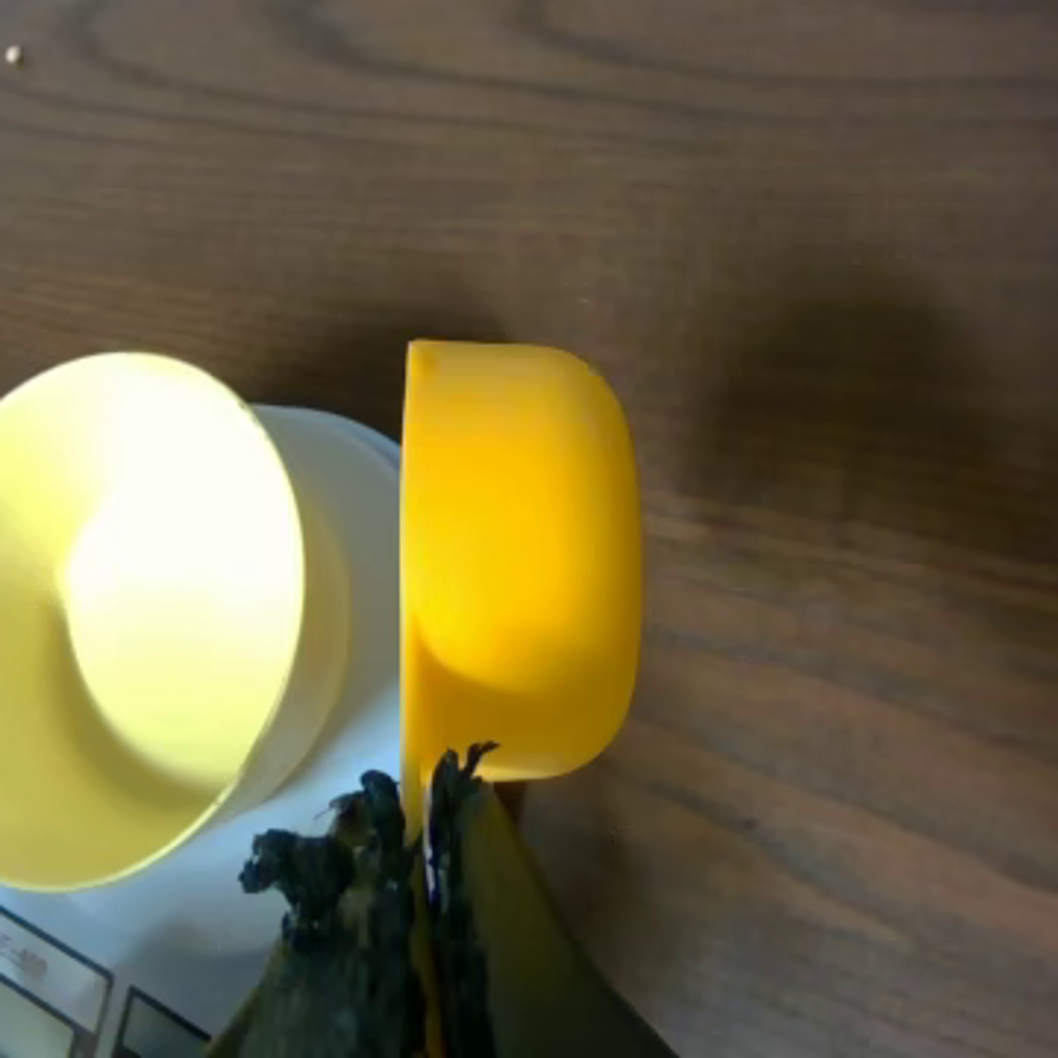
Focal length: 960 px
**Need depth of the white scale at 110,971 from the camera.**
25.2 cm

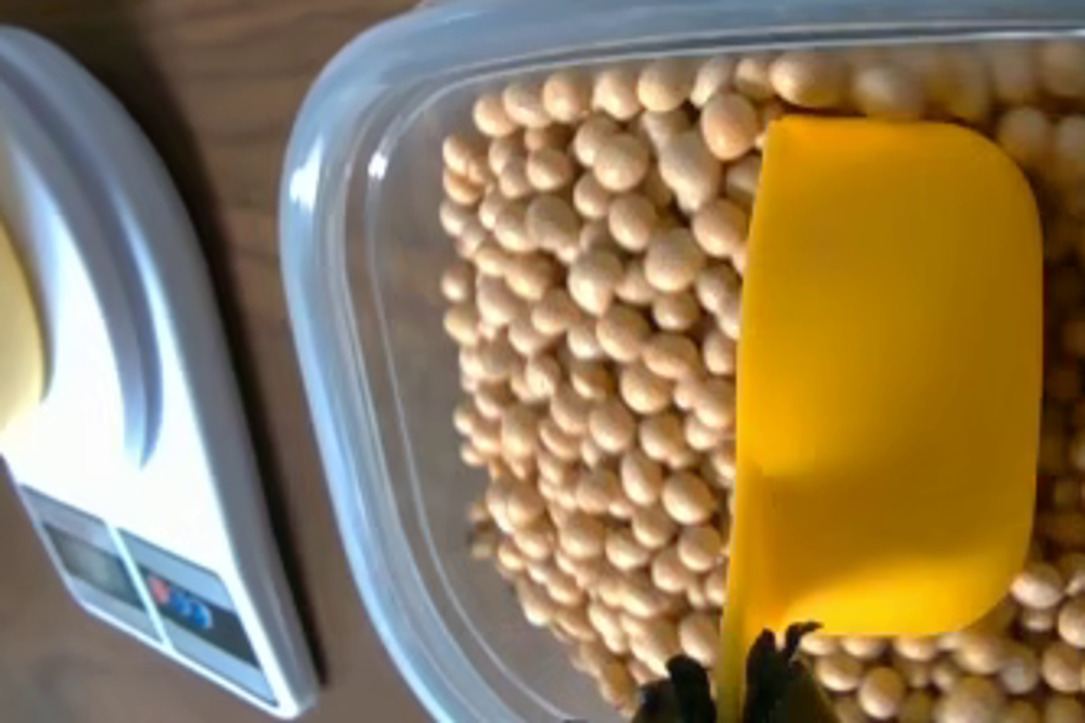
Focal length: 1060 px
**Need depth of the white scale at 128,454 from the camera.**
31.0 cm

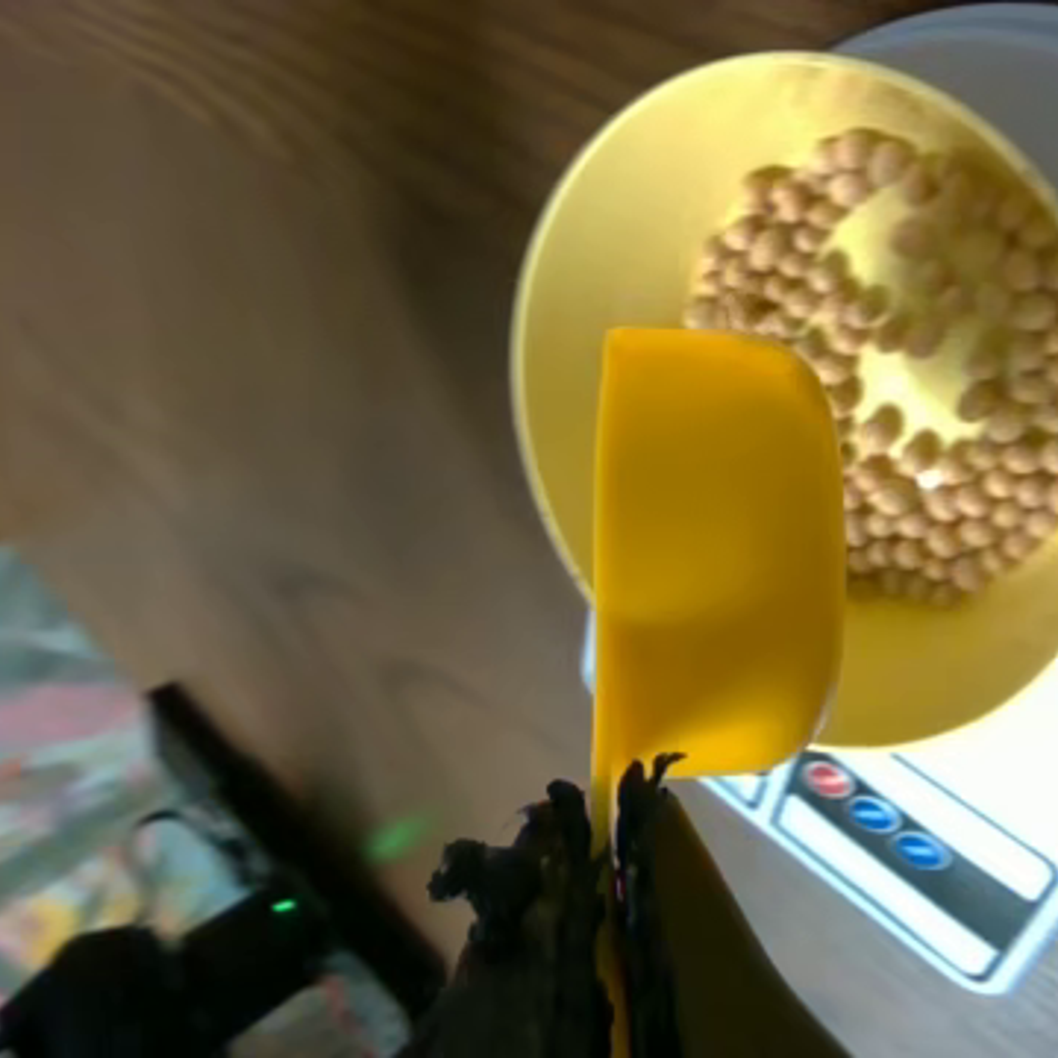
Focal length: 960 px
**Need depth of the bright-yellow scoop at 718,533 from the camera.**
10.8 cm

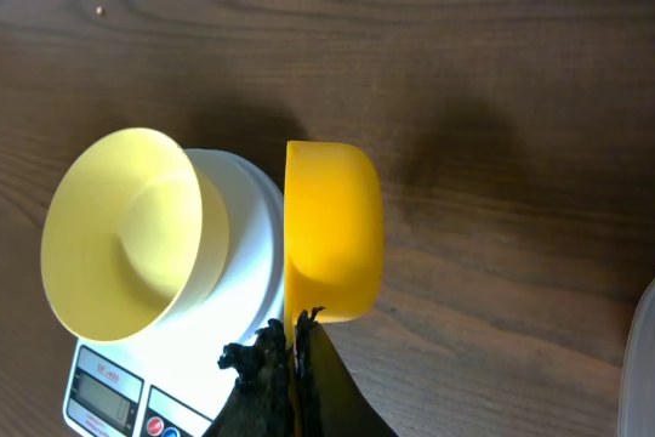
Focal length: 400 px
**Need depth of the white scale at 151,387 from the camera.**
25.7 cm

